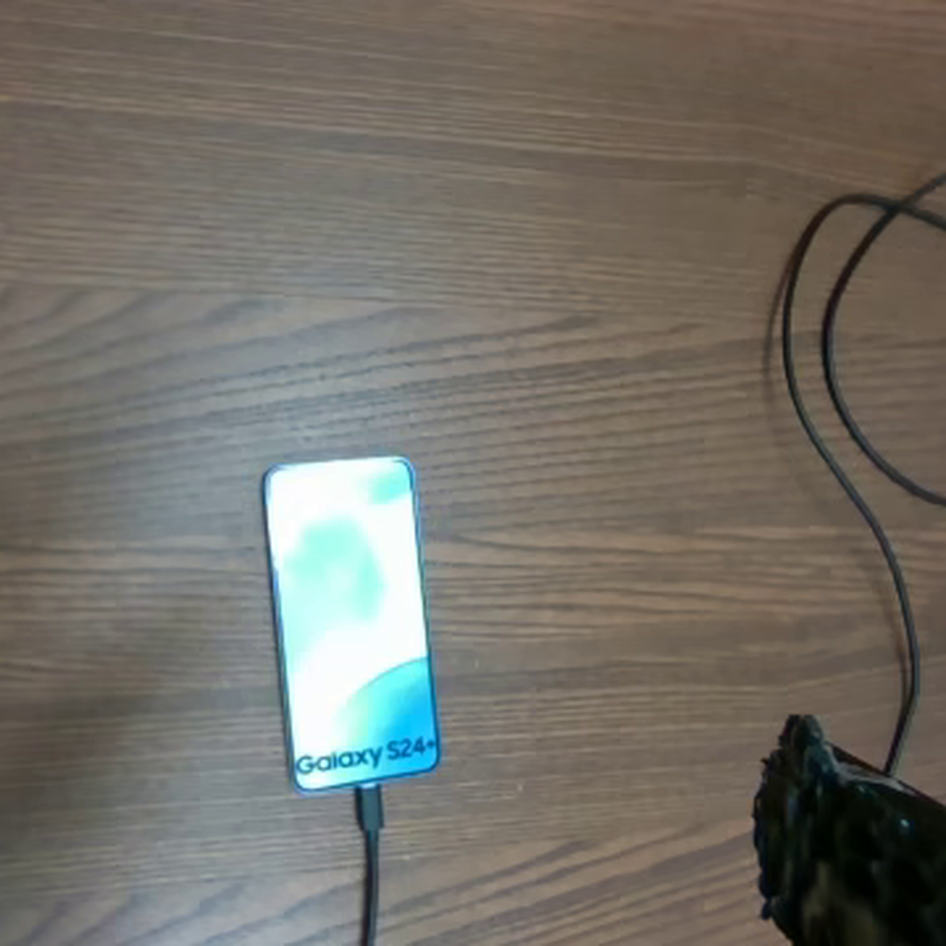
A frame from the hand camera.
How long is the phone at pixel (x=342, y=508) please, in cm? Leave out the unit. 15.8
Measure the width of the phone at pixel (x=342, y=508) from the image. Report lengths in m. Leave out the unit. 0.075
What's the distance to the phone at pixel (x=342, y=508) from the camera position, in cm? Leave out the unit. 42.4
